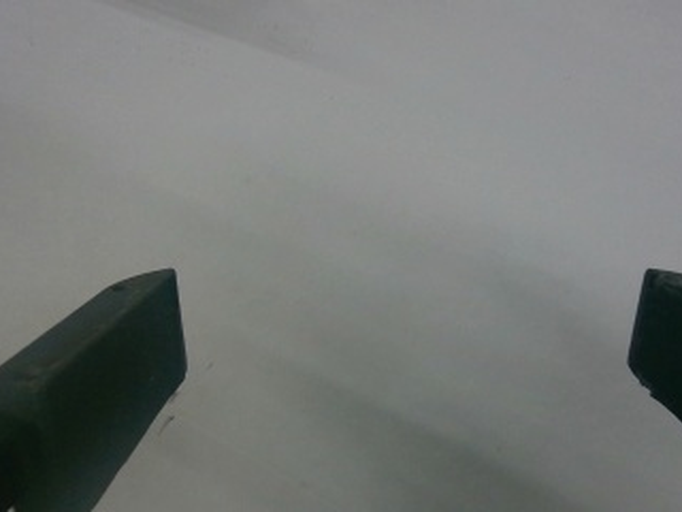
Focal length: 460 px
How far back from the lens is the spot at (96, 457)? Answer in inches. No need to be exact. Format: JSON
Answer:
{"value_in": 3}
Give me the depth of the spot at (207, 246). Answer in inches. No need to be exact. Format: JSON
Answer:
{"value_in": 6}
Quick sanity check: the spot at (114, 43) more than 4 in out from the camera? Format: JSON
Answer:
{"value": true}
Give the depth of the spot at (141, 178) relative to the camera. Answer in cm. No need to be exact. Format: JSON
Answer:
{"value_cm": 17}
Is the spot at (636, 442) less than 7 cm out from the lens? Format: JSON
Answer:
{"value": false}
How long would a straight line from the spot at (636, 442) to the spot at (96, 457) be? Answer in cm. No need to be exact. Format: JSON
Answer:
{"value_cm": 13}
